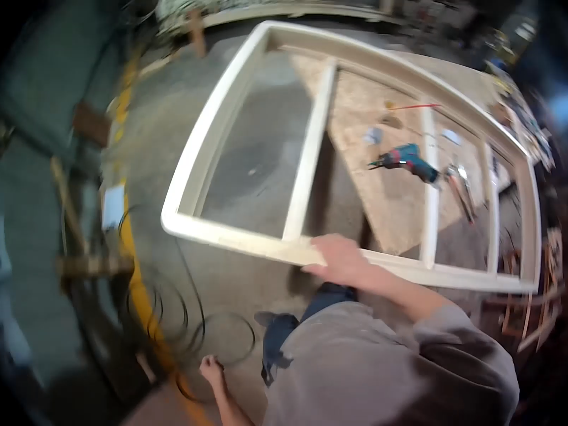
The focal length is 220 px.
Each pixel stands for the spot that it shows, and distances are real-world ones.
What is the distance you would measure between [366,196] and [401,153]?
0.711 feet

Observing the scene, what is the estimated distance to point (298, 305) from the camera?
1357mm

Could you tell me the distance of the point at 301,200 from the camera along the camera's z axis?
1.973ft

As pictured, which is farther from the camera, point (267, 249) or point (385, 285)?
point (267, 249)

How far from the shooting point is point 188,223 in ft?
1.534

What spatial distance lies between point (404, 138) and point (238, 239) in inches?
28.53

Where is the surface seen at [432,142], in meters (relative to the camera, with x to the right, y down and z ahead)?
(0.618, -0.304, 0.728)

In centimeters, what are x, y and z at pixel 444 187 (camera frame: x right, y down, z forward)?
(63.6, -10.6, 69.7)

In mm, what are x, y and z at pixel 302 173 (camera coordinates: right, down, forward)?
(53, -112, 619)

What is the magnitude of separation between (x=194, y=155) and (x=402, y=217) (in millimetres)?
656

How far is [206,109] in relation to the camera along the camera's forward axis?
0.532 meters

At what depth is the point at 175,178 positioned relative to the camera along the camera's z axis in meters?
0.493

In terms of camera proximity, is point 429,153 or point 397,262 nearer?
point 397,262

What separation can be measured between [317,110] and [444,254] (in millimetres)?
1716

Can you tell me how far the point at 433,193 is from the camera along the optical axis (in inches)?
25.04

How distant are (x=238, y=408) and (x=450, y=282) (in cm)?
71.1

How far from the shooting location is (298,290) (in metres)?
1.378

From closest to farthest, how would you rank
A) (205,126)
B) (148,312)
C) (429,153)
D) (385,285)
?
(385,285), (205,126), (429,153), (148,312)

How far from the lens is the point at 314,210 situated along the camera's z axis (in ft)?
4.829

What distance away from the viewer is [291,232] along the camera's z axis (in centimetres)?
58.8

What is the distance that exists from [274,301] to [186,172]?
1125 millimetres

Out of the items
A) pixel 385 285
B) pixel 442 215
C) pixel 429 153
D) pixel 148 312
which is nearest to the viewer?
pixel 385 285

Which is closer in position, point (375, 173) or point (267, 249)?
point (267, 249)
